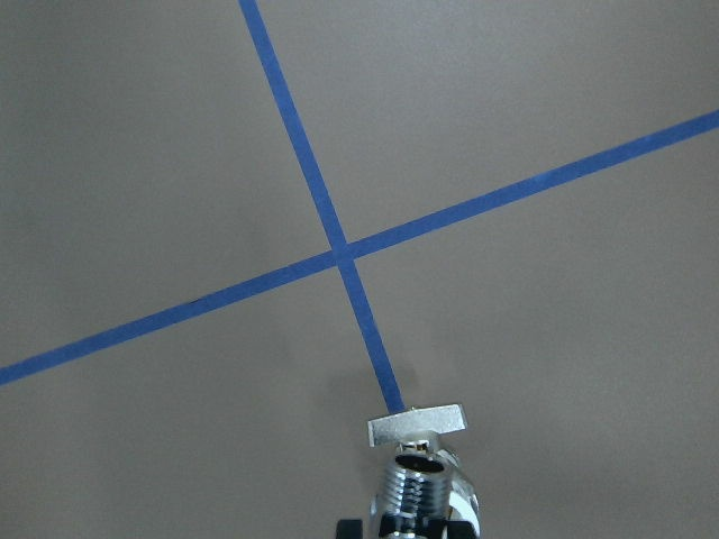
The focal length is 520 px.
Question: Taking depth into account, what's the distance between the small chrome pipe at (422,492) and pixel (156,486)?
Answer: 197 mm.

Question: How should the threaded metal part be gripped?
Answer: Firmly, around its sides

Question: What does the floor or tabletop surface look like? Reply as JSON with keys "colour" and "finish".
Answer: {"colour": "grey", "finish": "plain"}

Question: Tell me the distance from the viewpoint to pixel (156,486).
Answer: 310 mm.

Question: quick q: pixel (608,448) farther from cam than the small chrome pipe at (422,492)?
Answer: Yes.

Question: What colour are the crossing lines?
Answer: Blue

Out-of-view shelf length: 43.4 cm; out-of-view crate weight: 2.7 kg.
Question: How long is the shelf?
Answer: 43.4 cm

